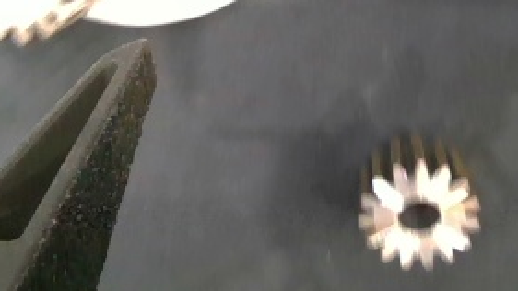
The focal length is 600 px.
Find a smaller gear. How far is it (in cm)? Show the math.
Pixel: (419, 214)
Edge pixels: (419, 140), (419, 258)
Apparent size = 258 - 140 = 118 px
True size ≈ 4.3 cm
Depth = focal length × true size / apparent size = 600 × 4.3 / 118 = 21.9 cm
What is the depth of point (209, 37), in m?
0.22
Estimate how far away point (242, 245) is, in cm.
25.0
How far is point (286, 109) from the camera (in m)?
0.23
